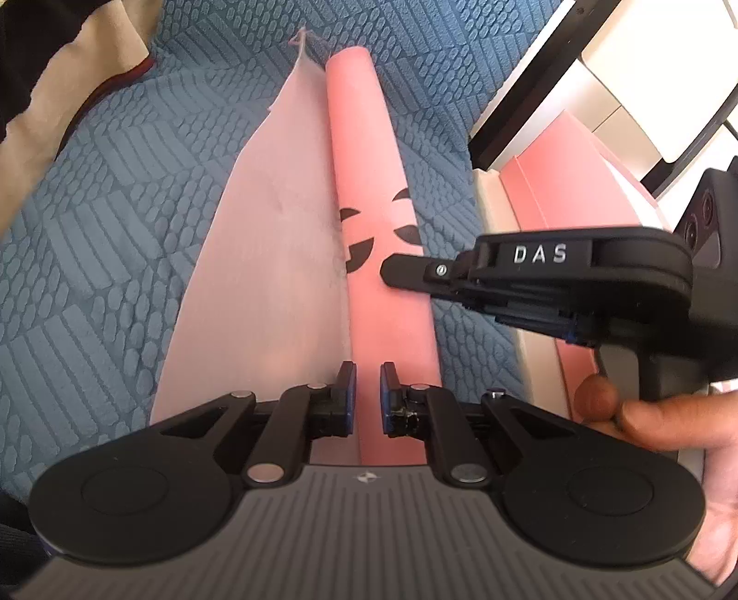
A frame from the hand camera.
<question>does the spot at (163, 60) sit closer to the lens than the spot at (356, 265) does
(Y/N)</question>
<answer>N</answer>
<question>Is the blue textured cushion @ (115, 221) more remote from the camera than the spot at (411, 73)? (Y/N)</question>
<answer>N</answer>
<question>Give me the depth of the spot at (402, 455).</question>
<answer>15.5 cm from the camera.</answer>
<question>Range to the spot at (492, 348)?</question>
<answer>The depth is 26.3 cm.</answer>
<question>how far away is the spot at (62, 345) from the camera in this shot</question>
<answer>It's about 13.8 cm away.</answer>
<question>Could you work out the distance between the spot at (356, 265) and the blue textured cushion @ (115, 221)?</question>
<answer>That's roughly 16.1 cm.</answer>
